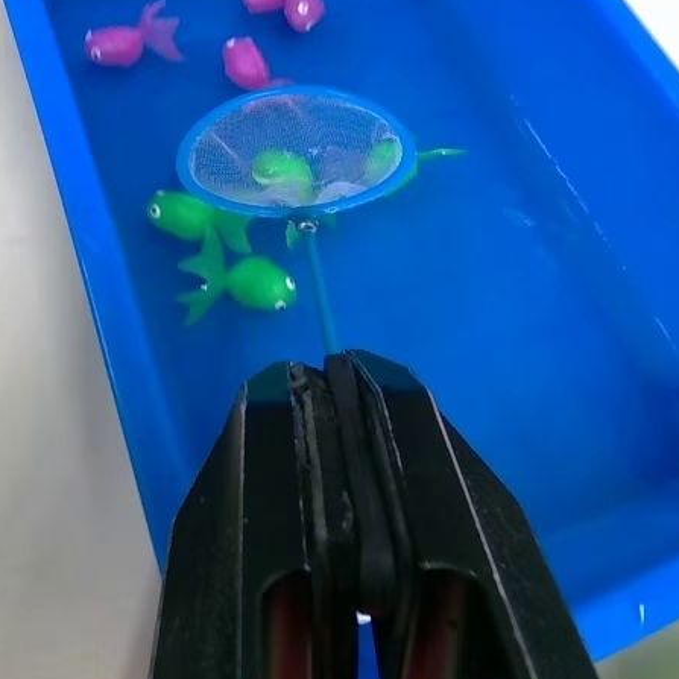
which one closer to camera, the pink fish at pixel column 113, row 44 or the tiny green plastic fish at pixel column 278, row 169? tiny green plastic fish
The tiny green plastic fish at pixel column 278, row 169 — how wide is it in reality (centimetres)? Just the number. 1.9
